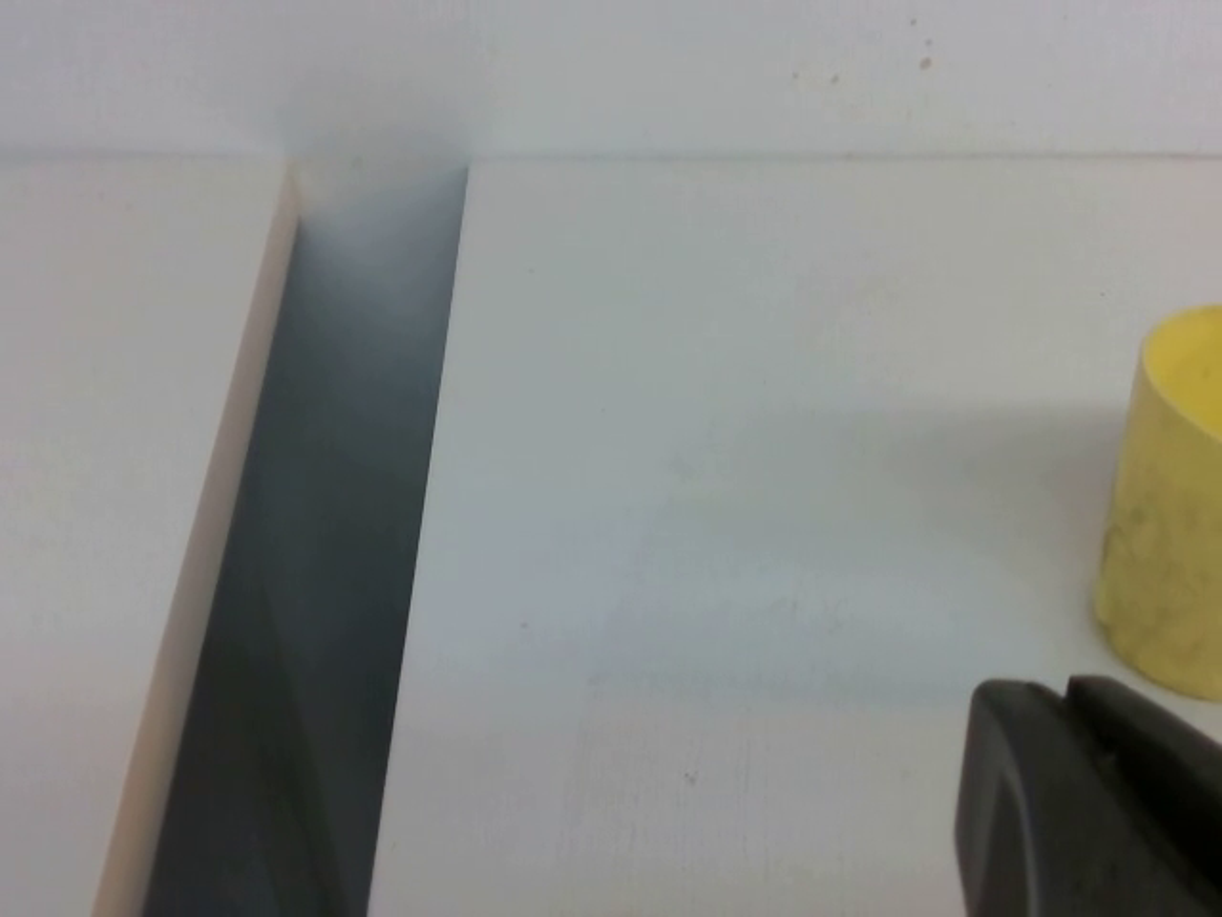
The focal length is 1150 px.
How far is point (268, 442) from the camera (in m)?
0.664
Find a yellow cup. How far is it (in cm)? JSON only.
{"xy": [1163, 499], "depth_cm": 27.8}
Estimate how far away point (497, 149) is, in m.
0.567
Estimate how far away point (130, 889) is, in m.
0.284
